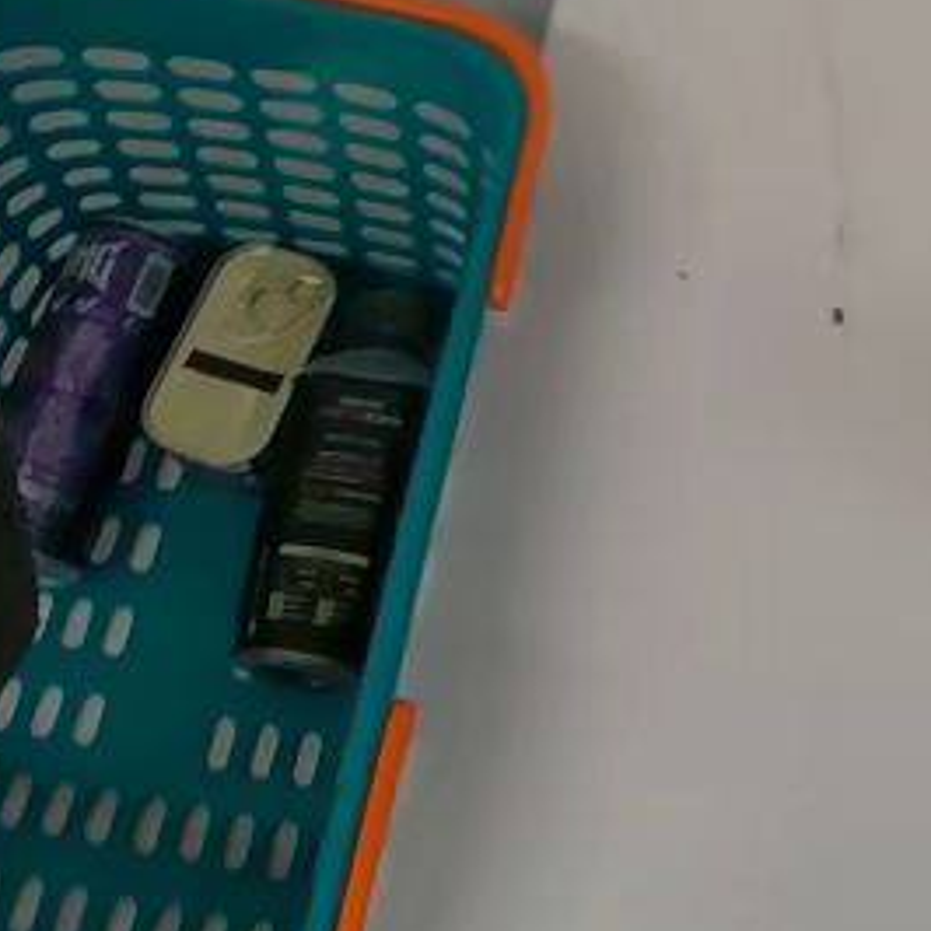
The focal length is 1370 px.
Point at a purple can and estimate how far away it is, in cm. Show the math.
Position in the image: (71, 404)
Endpoints: (23, 371), (134, 415)
Apparent size = √((134 − 23)² + (415 − 371)²) = 119 px
Real size ≈ 4.7 cm
Distance from the camera = focal length × real size ÷ apparent size = 1370 × 4.7 ÷ 119 = 54.1 cm
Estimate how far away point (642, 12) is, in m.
0.55
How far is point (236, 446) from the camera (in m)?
0.55
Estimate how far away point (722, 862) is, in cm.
40.6
